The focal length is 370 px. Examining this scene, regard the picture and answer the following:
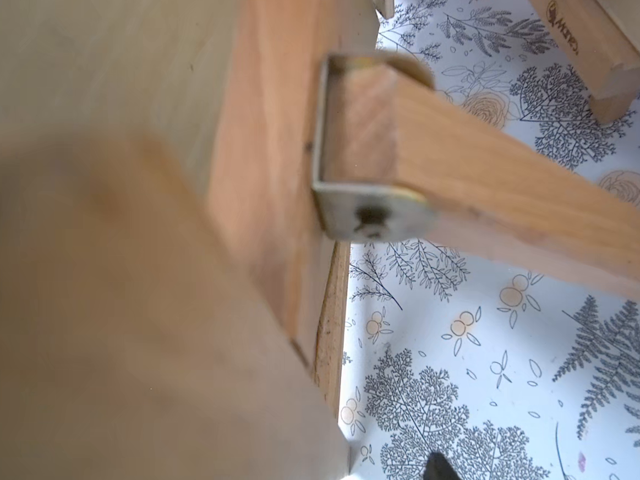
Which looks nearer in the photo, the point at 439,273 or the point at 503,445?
the point at 503,445

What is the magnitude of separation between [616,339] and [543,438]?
0.062m

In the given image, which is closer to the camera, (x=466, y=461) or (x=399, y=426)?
(x=466, y=461)

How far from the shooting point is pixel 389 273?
266 millimetres

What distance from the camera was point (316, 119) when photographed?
2.69 inches

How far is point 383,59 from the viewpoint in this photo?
66mm

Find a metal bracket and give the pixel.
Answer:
[370,214]

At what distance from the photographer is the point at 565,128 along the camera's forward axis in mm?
233

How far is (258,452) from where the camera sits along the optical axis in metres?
0.064

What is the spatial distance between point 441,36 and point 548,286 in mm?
213

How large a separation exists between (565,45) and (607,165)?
0.228 ft

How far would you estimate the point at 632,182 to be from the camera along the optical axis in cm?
20.4

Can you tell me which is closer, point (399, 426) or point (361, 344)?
point (399, 426)

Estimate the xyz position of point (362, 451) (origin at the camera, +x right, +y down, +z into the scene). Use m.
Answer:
(0.028, 0.130, 0.234)

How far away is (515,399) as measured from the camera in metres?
0.199

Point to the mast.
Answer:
[266,157]

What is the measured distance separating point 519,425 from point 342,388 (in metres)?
0.113

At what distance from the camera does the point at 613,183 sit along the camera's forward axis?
20.8 centimetres

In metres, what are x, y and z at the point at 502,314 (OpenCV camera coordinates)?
(0.112, 0.042, 0.217)
